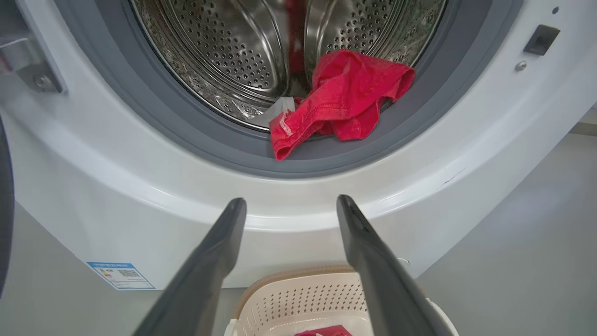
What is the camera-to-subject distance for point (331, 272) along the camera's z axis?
346 mm

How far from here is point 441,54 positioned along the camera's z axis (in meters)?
0.206

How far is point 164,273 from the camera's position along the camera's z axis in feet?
1.141

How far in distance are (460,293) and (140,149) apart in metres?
0.608

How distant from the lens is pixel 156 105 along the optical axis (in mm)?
183

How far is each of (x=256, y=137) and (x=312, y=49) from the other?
0.275 meters

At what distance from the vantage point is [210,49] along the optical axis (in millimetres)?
422

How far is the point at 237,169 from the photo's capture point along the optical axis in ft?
0.779

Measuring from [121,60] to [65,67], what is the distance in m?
0.042

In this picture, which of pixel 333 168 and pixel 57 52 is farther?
pixel 333 168

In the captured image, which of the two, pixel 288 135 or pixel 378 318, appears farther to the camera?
pixel 288 135

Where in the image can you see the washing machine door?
[3, 206]

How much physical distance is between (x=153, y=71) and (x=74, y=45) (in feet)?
0.179

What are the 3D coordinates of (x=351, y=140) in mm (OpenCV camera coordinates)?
(60, -25, 249)

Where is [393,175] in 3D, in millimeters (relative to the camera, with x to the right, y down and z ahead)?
(113, 13, 267)

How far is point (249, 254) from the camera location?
0.325 m

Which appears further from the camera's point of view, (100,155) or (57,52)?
(100,155)

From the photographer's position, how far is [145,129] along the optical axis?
19.5 centimetres
